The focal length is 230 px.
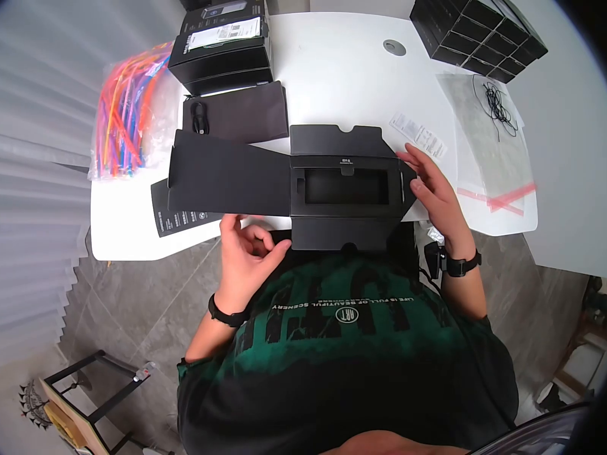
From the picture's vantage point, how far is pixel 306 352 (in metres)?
0.220

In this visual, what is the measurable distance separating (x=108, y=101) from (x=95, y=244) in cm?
35.5

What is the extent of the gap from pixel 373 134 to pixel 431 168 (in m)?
0.106

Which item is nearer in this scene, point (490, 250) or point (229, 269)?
point (229, 269)

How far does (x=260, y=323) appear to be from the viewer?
0.271 meters

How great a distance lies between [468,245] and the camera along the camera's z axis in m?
0.310

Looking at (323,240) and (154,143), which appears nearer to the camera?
(323,240)

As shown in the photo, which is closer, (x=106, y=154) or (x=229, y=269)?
(x=229, y=269)

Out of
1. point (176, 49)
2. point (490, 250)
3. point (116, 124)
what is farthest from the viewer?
point (490, 250)

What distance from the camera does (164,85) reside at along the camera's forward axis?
1.243 feet

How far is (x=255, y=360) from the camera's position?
0.232 meters

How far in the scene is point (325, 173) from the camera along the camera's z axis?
40.6 centimetres

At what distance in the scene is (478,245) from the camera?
1.125 metres

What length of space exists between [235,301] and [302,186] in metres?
0.208

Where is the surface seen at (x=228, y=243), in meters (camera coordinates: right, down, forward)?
(-0.099, 0.021, 0.298)

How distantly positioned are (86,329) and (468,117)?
92.92 inches

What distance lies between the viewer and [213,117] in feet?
1.283

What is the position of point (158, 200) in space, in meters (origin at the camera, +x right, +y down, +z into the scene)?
(-0.250, -0.048, 0.347)

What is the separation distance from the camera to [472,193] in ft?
1.314

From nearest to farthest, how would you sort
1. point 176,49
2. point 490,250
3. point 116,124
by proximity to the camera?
point 176,49 < point 116,124 < point 490,250

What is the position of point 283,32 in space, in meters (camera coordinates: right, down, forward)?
(-0.031, -0.465, 0.412)

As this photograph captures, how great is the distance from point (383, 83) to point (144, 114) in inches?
20.52

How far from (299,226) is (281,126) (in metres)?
0.187
